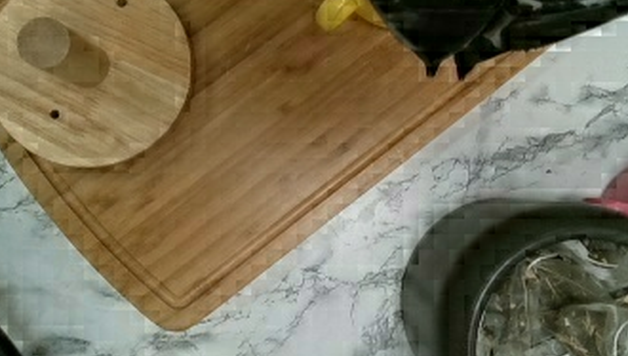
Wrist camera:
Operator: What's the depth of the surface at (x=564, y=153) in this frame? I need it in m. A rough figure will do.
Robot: Roughly 0.46 meters
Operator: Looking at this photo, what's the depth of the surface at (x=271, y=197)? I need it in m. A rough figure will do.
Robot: Roughly 0.44 meters
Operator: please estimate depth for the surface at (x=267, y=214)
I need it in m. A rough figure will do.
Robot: Roughly 0.44 meters
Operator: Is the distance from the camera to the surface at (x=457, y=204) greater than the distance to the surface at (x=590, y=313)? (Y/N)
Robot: Y
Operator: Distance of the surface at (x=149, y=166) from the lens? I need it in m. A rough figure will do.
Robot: Roughly 0.44 meters
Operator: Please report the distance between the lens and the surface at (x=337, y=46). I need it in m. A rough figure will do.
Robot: Roughly 0.44 meters
